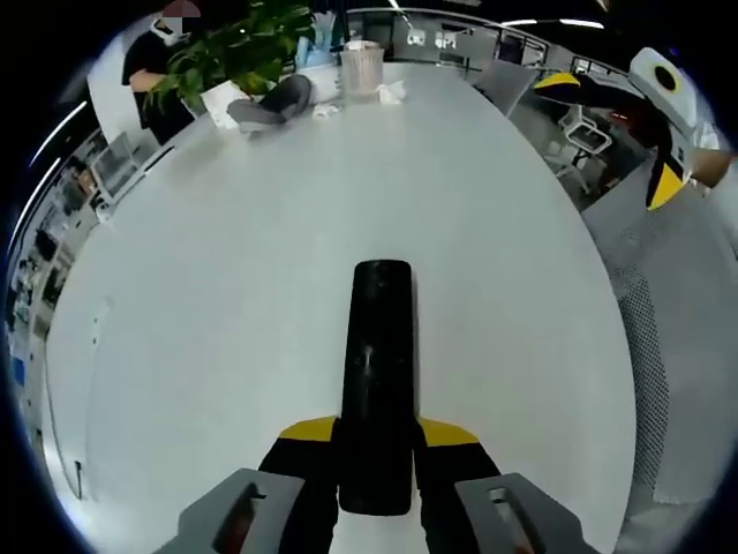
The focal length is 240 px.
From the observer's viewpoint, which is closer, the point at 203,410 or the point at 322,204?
the point at 203,410

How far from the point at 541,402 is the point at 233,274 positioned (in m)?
0.250

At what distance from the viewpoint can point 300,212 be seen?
8.16 inches

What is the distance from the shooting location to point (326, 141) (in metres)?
0.282

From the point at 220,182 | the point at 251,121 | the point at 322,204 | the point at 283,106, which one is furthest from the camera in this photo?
the point at 283,106

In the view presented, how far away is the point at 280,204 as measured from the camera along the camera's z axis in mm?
215

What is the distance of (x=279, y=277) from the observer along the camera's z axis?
173 millimetres

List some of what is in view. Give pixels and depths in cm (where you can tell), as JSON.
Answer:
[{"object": "white table", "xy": [232, 300], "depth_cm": 16.4}, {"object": "green plant", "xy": [236, 47]}, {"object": "clear cup", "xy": [361, 66]}, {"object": "long black remote", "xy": [379, 369], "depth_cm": 11.7}]

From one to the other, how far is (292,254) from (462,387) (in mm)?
157

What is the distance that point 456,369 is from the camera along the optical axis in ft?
0.456

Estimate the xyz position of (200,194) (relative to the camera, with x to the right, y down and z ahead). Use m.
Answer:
(-0.253, -0.145, 0.246)

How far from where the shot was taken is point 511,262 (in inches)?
6.97

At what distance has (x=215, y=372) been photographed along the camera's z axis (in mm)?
137

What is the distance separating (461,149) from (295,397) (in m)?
0.329

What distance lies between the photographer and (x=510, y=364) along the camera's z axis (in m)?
0.139

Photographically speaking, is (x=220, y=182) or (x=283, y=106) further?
(x=283, y=106)

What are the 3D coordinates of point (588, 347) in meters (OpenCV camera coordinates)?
(0.162, 0.039, 0.139)

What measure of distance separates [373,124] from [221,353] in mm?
364
